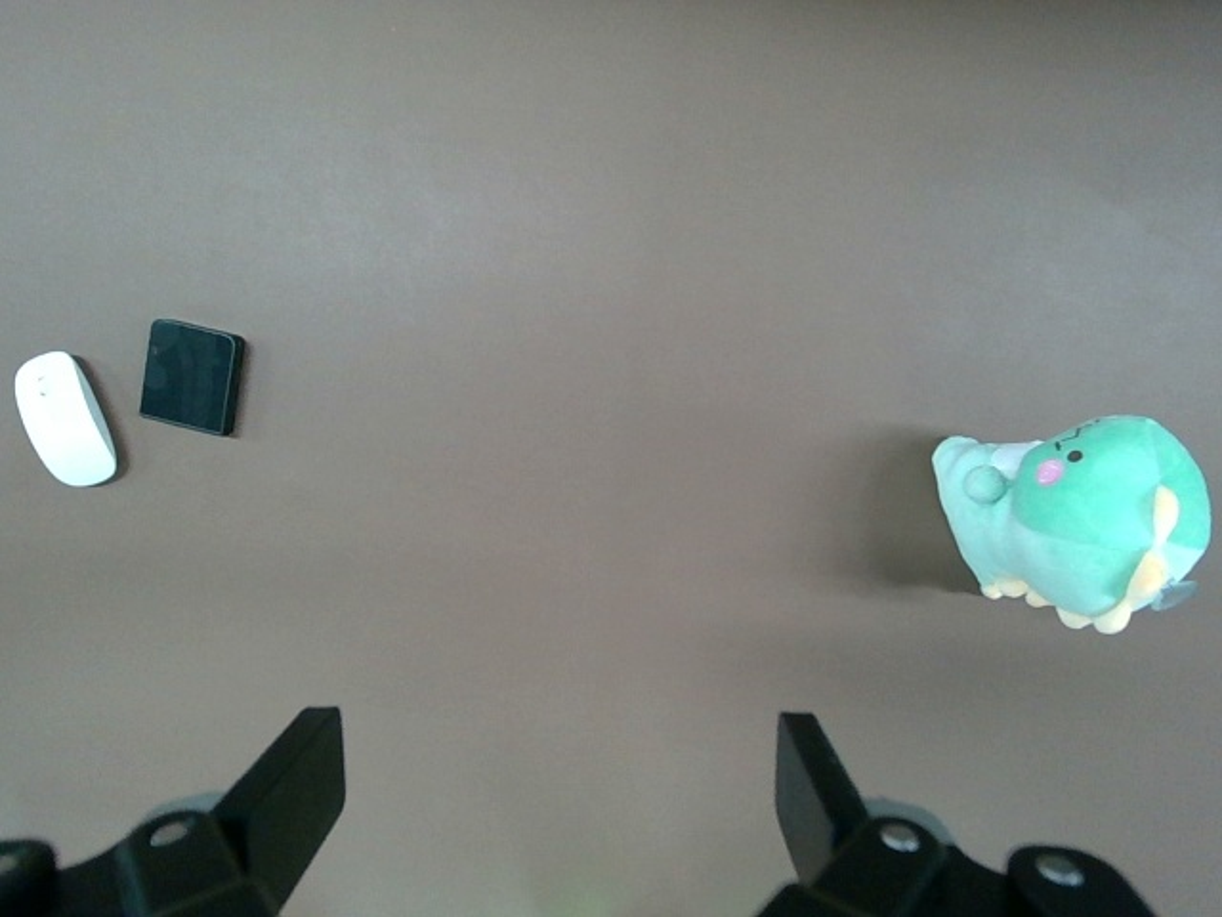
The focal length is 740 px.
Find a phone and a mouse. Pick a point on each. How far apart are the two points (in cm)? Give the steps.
Phone: pixel (193, 375), depth ~ 60.3 cm
Mouse: pixel (62, 419), depth ~ 60.3 cm
Difference across the image ~ 11.6 cm
Depth difference = 60.3 - 60.3 = 0.0 cm
Total distance = sqrt(difference across the image**2 + depth difference**2) = sqrt(11.6**2 + 0.0**2) = 11.6 cm
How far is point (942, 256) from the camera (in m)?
0.58
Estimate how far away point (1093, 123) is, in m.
0.56
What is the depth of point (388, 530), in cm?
62.8
